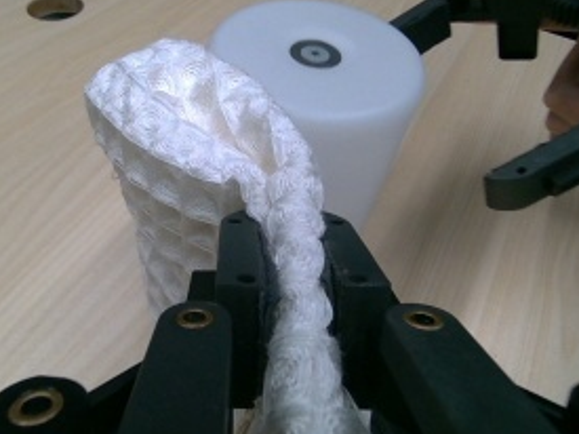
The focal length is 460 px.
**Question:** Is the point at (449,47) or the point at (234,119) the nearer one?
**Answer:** the point at (234,119)

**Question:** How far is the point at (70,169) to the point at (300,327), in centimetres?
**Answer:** approx. 25.1cm

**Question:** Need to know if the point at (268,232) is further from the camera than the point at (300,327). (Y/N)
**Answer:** Y

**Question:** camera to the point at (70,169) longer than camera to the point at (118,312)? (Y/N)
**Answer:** Y

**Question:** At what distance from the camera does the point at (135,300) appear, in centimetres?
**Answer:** approx. 22.9cm

